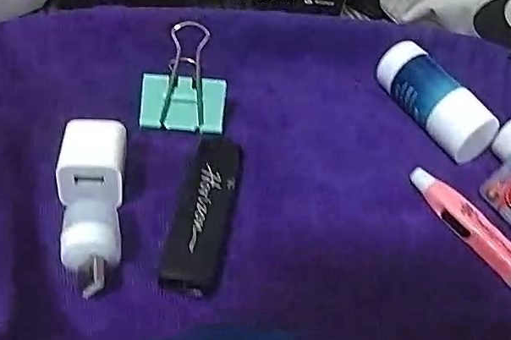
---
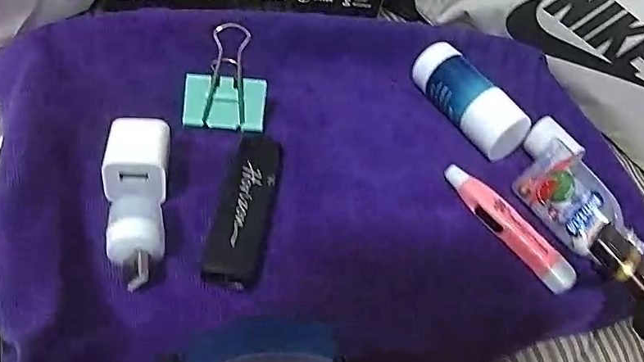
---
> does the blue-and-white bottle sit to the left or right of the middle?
right
